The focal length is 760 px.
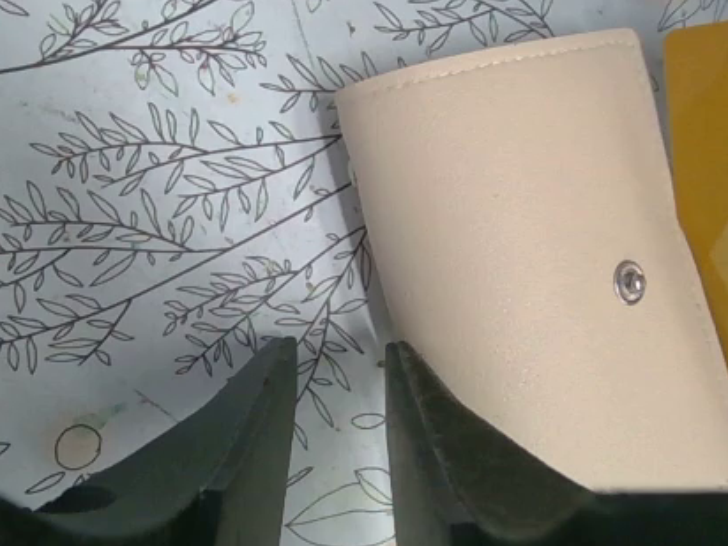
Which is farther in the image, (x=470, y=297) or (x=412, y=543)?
(x=470, y=297)

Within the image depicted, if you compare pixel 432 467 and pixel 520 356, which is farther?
pixel 520 356

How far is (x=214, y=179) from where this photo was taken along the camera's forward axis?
147 mm

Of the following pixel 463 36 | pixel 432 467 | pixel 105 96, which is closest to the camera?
pixel 432 467

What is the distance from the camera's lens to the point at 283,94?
15.2 centimetres

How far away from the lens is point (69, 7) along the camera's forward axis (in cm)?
13.8

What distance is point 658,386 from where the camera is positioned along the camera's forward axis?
0.16m

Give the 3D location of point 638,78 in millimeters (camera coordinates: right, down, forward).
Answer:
(59, -42, 164)

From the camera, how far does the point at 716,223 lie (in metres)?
0.16

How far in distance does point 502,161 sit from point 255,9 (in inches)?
2.27

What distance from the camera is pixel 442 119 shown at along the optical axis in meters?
0.14

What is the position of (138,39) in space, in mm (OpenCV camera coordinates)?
(-43, -44, 142)

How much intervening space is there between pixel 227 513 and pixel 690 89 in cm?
13.3

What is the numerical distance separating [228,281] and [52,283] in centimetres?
3.2

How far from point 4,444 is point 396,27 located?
0.11m

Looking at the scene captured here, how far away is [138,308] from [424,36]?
3.26 inches

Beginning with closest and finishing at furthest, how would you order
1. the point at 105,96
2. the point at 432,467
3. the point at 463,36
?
the point at 432,467
the point at 105,96
the point at 463,36

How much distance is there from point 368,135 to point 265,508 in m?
0.07

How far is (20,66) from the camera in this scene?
0.441 feet

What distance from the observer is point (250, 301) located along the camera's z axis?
150mm

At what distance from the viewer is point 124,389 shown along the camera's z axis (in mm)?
142

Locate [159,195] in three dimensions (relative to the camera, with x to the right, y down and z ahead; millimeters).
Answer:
(-39, -15, 144)
